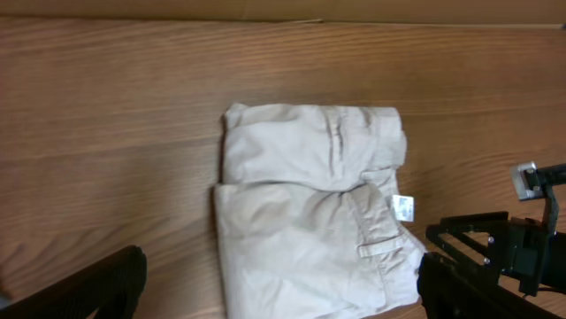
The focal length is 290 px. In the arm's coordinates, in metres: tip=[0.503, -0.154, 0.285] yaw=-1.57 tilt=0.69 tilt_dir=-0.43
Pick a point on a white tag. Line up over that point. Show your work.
White tag: pixel (403, 202)
Where the gripper would land: (206, 221)
Offset right in the image ≈ 0.301 m
Offset up in the image ≈ 0.029 m
Image right, in the arm's axes = (cos(yaw), sin(yaw)) = (cos(-1.57), sin(-1.57)) = (0.001, -1.000)
Image up, in the arm's axes = (-sin(yaw), cos(yaw)) = (1.000, 0.001)
Move = offset right × image right + offset up × image up = 0.301 × (0.001, -1.000) + 0.029 × (1.000, 0.001) = (0.029, -0.301) m
Goal = tip + move = (0.503, -0.154) + (0.029, -0.301) = (0.532, -0.455) m
Distance to move = √(0.029² + (-0.301)²) = 0.302 m
Lined up before moving (within 0.02 m)? 0.302 ≥ 0.02, so no
